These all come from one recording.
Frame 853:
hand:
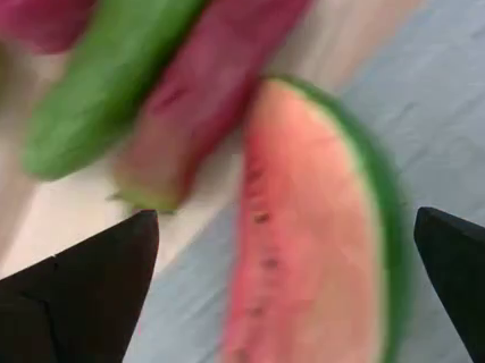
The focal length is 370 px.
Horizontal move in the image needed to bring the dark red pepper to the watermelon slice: right.
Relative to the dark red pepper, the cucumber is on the left in the image.
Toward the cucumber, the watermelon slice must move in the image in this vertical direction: up.
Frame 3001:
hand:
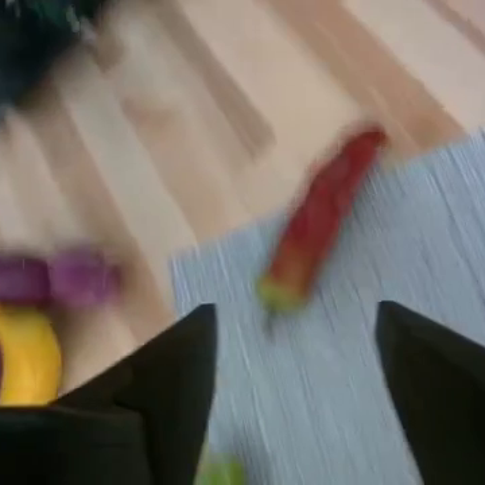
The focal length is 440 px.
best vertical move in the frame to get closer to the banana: down
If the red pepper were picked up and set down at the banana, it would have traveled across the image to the left.
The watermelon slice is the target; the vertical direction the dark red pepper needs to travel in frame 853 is down.
